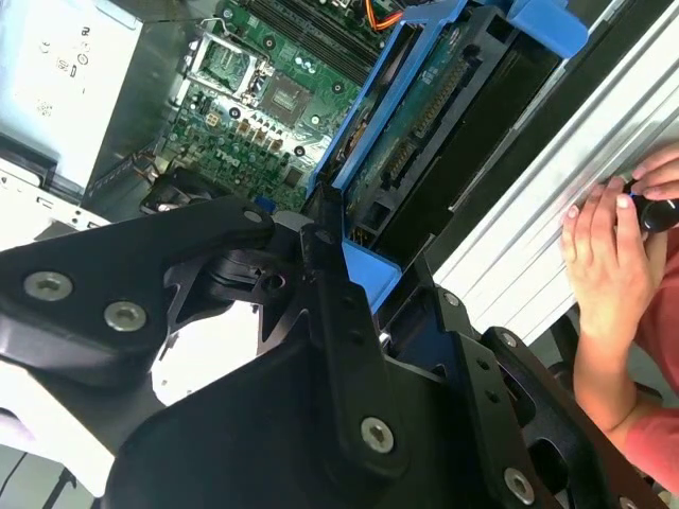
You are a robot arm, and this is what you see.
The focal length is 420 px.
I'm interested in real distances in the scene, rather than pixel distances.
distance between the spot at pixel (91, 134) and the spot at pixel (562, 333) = 88.7 cm
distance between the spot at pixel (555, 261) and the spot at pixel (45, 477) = 137.7 cm
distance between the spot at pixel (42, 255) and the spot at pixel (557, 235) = 54.5 cm
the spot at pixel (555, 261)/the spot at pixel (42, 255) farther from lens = the spot at pixel (555, 261)
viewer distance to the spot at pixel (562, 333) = 85.9 cm
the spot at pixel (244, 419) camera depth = 6.5 cm
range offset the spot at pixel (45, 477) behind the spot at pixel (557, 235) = 62.8 cm
